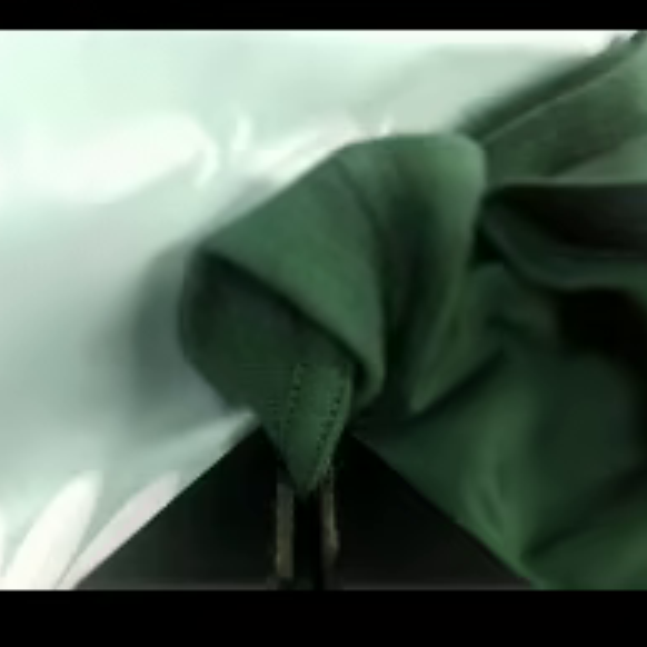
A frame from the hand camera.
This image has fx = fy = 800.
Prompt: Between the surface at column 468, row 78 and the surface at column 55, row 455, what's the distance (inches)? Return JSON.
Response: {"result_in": 4.5}

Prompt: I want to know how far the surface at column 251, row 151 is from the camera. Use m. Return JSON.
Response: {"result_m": 0.139}

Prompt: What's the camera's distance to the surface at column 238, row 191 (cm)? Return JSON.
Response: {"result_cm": 14.2}

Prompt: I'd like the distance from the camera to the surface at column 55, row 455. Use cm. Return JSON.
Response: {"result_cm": 14.3}

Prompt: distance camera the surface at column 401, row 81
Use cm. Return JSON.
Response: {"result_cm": 15.7}

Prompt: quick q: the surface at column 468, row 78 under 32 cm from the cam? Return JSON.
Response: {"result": true}

